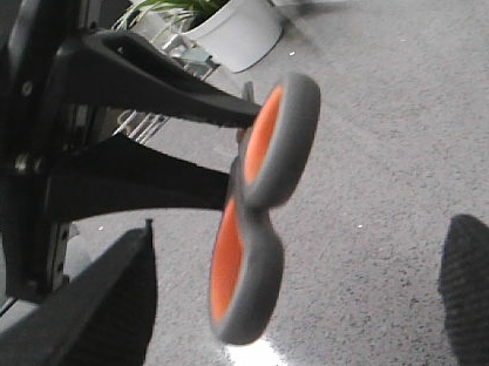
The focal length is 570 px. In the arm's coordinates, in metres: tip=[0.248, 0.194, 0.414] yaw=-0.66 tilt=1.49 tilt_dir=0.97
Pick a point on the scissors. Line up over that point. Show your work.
Scissors: pixel (267, 167)
Where the gripper would land: below the picture
Error right in the picture ≈ -0.008 m
Error up in the picture ≈ 0.039 m
Picture right, in the arm's axes = (cos(yaw), sin(yaw)) = (cos(-0.66), sin(-0.66)) = (0.790, -0.613)
Picture up, in the arm's axes = (-sin(yaw), cos(yaw)) = (0.613, 0.790)
Move = error right * picture right + error up * picture up = -0.008 * (0.790, -0.613) + 0.039 * (0.613, 0.790) = (0.018, 0.036) m
New position = tip + move = (0.248, 0.194) + (0.018, 0.036) = (0.266, 0.230) m
Distance to move = sqrt(0.018^2 + 0.036^2) = 0.040 m
Lined up to begin with (within 0.02 m)? 0.040 >= 0.02, so no
